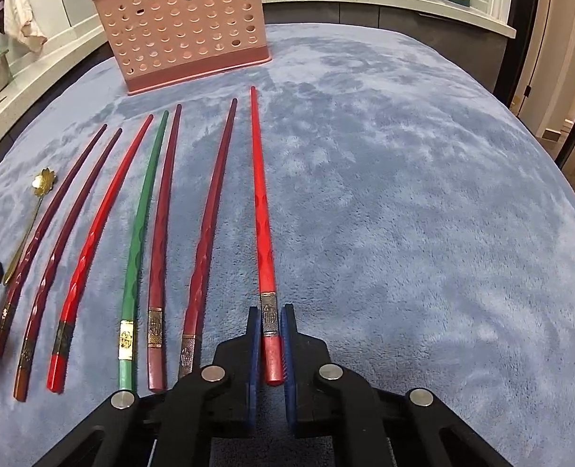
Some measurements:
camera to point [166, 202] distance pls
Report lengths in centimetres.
16.9

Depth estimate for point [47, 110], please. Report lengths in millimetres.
344

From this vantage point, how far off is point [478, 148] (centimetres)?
18.5

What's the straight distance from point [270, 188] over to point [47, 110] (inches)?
18.7

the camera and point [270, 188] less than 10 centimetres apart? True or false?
false

